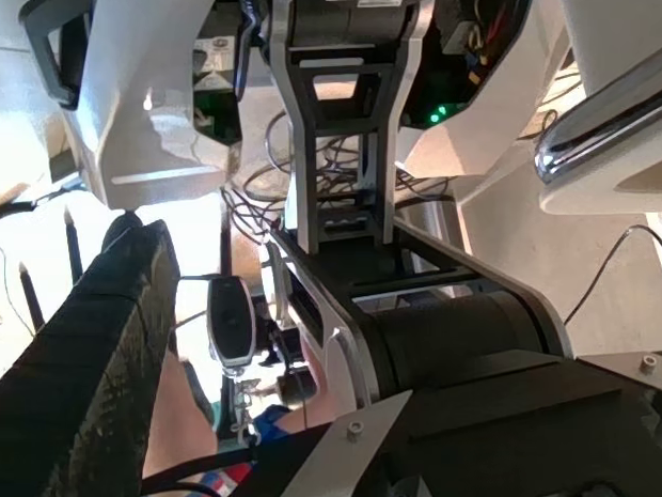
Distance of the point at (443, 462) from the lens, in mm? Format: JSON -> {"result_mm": 420}
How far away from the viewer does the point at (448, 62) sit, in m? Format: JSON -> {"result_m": 0.831}
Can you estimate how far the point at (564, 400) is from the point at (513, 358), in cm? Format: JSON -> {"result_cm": 5.5}
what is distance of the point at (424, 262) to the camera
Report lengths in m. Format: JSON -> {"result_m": 0.761}
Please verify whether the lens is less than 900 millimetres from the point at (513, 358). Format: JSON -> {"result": true}
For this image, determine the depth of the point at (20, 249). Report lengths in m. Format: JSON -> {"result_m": 1.583}
